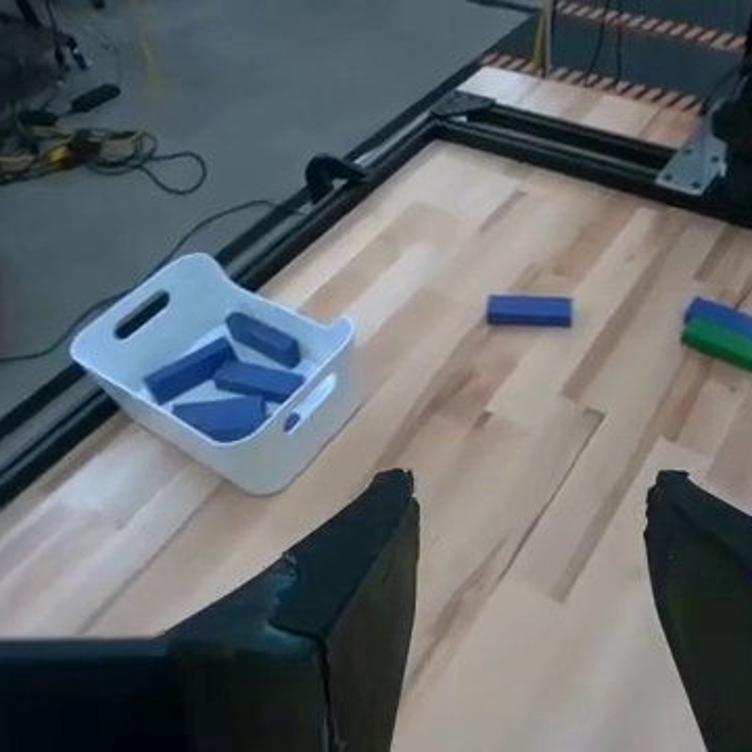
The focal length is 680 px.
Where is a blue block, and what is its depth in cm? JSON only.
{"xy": [514, 310], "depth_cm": 60.5}
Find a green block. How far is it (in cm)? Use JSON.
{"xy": [709, 337], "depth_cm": 56.5}
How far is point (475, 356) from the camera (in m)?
0.589
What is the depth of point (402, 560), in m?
0.088
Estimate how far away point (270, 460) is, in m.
0.485
